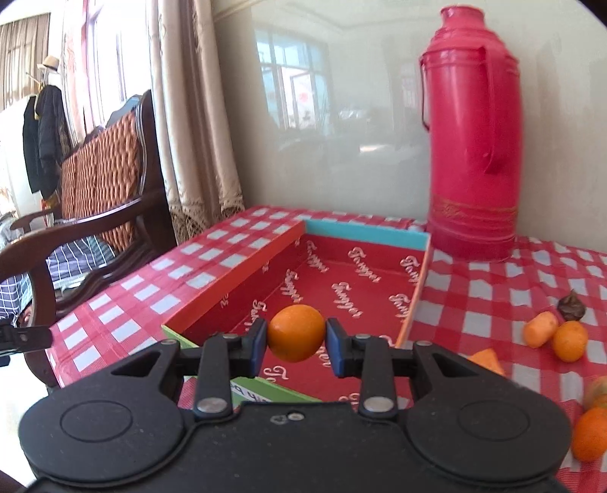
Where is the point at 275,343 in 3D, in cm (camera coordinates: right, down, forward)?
(-0.9, 3.7, 12.0)

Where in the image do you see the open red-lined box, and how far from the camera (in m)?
(356,276), 0.335 m

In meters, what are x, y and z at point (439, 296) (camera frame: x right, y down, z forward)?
(0.157, 0.042, 0.283)

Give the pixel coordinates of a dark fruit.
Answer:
(572, 301)

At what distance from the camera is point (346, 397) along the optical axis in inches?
7.52

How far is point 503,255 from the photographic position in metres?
0.319

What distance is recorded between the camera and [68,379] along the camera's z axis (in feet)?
0.683

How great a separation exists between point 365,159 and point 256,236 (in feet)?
0.841

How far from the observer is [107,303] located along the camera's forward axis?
1.104ft

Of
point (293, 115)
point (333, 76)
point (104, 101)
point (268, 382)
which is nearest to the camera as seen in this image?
point (268, 382)

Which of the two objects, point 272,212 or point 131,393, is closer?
point 131,393

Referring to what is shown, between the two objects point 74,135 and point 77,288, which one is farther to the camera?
point 74,135

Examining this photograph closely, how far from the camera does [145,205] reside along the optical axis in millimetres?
681

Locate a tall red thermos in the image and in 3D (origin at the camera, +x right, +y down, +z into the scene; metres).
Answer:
(474, 132), at (0.211, -0.149, 0.265)

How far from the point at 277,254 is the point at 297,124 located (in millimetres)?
366

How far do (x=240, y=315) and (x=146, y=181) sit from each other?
630 millimetres

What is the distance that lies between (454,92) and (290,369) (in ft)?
1.161

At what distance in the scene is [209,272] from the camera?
1.273 feet

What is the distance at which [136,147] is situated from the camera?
68.7 cm

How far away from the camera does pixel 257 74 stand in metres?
0.553
